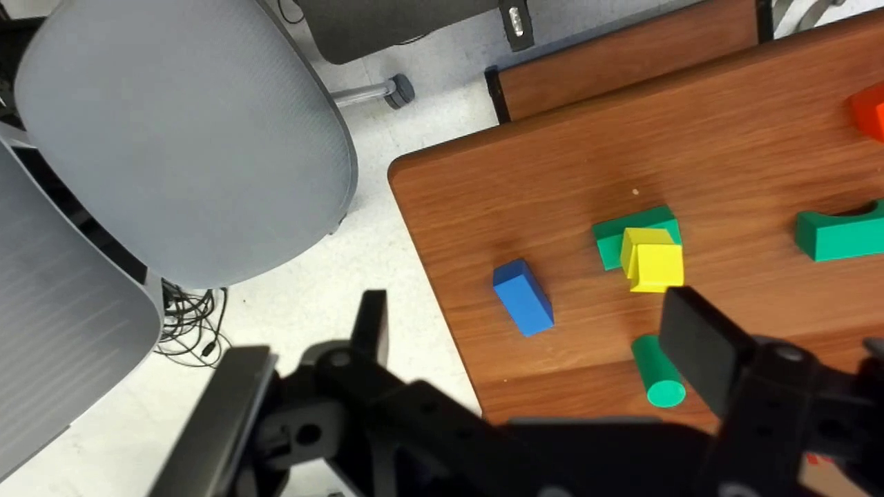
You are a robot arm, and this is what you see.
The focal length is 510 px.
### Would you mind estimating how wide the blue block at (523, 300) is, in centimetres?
Around 3.6 cm, I'd say.

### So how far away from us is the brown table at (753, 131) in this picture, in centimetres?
It's roughly 37.1 cm from the lens.

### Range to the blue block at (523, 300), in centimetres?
Close to 43.4 cm.

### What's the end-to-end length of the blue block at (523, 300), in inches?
Roughly 2.6 in.

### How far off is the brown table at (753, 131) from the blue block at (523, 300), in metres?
It's about 0.214 m.

